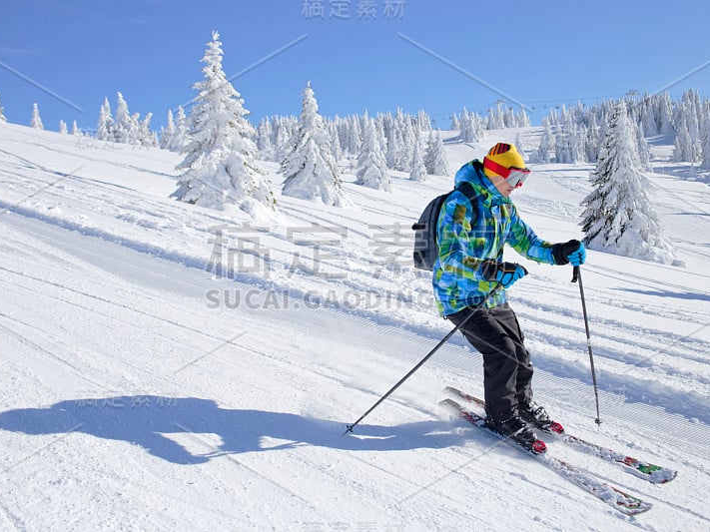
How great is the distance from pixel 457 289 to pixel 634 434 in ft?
6.46

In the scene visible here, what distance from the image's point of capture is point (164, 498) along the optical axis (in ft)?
8.65

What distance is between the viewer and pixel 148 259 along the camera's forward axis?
7.78m

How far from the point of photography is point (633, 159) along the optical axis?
25.1 metres

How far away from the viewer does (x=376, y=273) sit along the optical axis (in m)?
9.04

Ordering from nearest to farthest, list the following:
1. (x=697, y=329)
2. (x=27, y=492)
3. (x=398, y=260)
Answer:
(x=27, y=492) → (x=697, y=329) → (x=398, y=260)

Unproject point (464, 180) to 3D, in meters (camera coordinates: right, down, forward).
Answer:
(0.85, -0.67, 3.63)

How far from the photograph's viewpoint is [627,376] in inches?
188

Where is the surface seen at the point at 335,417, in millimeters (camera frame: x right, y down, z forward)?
(-165, 1253, 3845)

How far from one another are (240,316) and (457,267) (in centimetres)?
344

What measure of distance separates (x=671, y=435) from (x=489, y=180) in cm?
263

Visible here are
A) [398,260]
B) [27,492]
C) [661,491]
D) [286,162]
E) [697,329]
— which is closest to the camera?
[27,492]

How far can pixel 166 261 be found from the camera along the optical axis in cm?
782

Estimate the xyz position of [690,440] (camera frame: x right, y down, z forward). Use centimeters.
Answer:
(275, 143, 382)

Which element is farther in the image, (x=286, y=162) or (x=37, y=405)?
(x=286, y=162)

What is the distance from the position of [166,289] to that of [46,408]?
337cm

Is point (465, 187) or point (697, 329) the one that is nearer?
point (465, 187)

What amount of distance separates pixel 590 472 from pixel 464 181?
232cm

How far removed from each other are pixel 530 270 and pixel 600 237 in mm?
17869

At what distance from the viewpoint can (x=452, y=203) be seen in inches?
138

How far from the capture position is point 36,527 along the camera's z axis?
2.32m

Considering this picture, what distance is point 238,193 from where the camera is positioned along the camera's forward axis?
16.9m

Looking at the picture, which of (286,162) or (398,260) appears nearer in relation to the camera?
(398,260)
